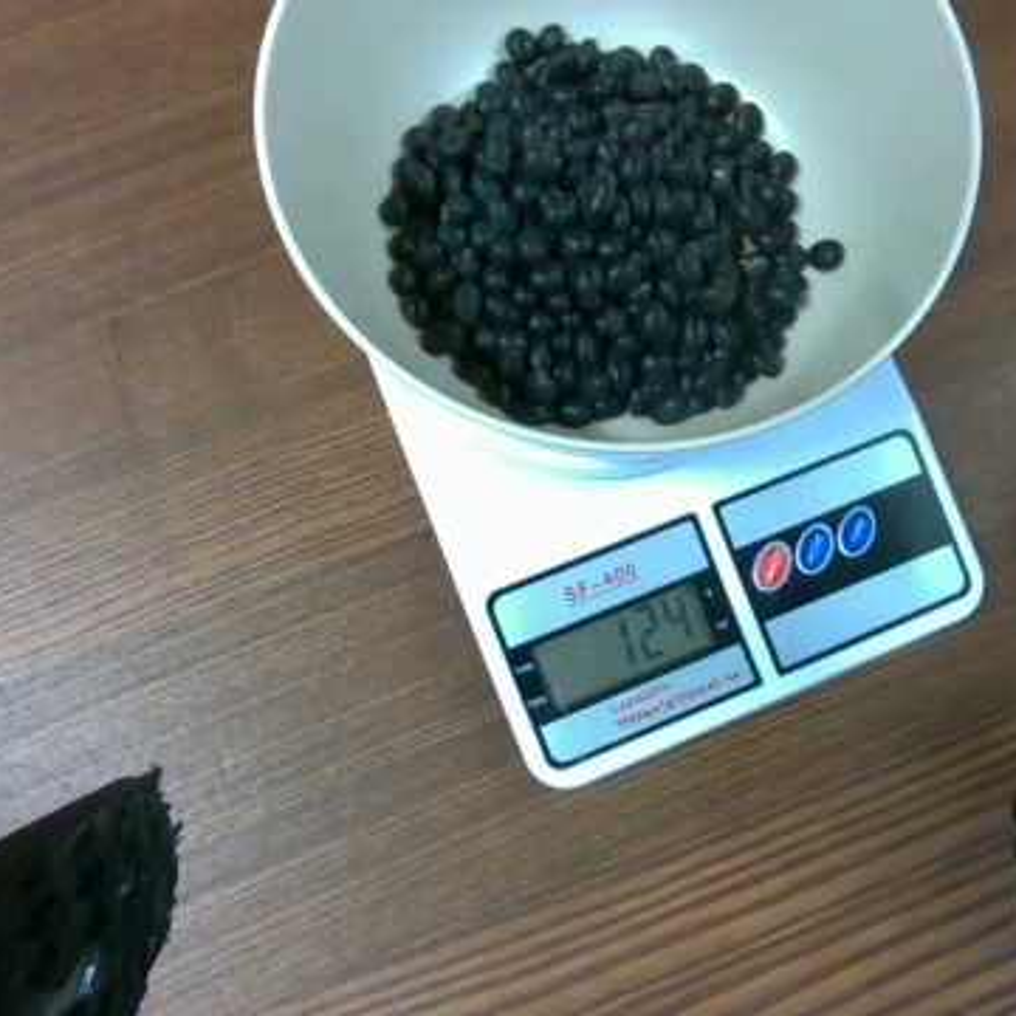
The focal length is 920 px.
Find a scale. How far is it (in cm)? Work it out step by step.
Location: (695, 579)
Edges: (459, 584), (912, 403)
Size in the image = sqrt((912 - 459)**2 + (584 - 403)**2) = 488 px
Actual size ~ 15.0 cm
Depth = focal length * actual size / size in the image = 920 * 15.0 / 488 = 28.3 cm
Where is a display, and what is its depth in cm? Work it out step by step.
Location: (639, 639)
Edges: (546, 680), (704, 612)
Size in the image = sqrt((704 - 546)**2 + (680 - 612)**2) = 172 px
Actual size ~ 5.1 cm
Depth = focal length * actual size / size in the image = 920 * 5.1 / 172 = 27.3 cm
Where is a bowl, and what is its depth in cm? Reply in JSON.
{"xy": [853, 69], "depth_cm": 25.0}
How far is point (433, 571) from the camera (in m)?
0.29
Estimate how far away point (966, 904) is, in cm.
28.2
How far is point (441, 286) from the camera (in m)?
0.25
